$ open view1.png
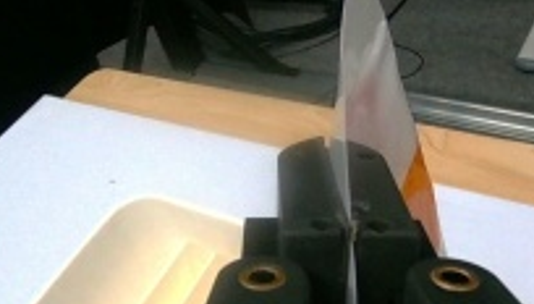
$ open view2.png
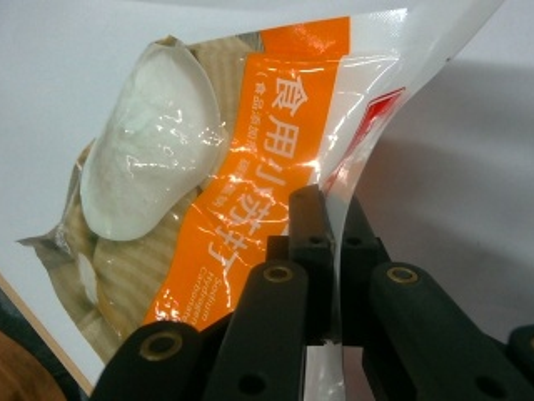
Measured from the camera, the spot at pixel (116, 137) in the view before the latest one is 56.6 cm away.
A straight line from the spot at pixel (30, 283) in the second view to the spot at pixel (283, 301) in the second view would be 20.9 cm long.
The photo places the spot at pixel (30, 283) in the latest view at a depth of 21.7 cm.
